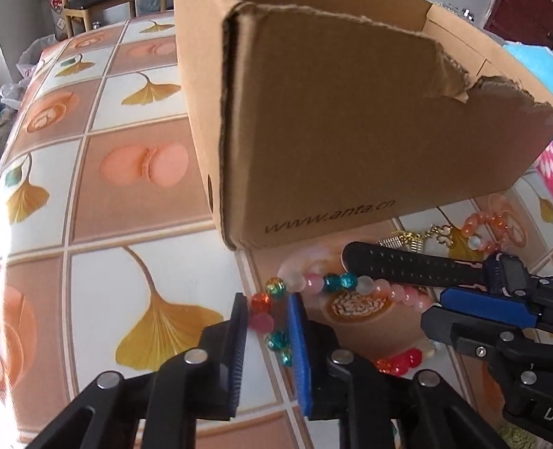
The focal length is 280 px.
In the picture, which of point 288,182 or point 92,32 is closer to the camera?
point 288,182

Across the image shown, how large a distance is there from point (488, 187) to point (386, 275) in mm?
149

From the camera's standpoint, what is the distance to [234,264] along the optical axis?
0.143 m

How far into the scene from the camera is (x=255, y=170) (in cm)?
9.3

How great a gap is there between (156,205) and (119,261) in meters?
0.040

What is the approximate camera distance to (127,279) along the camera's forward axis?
0.420 ft

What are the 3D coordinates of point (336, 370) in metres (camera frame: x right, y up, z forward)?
(0.017, -0.041, 0.072)

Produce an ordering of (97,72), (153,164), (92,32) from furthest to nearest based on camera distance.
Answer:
(92,32)
(97,72)
(153,164)

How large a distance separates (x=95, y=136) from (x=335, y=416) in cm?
22.7

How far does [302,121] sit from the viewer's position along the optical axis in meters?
0.080

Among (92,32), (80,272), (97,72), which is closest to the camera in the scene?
(80,272)

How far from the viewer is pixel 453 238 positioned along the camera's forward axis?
177 mm

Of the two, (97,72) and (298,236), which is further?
(97,72)

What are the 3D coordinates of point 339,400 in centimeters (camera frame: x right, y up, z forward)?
(1.7, -4.6, 6.4)

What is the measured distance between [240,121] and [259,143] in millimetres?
11

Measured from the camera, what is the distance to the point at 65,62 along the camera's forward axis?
24.4 cm

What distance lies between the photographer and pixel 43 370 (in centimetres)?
9.1

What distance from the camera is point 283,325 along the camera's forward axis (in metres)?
0.128

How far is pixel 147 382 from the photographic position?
0.217 ft

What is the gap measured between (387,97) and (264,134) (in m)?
0.041

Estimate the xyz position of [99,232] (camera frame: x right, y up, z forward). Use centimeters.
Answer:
(-10.0, -0.4, 13.8)

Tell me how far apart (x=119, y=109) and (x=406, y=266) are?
244mm

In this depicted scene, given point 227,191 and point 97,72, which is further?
point 97,72
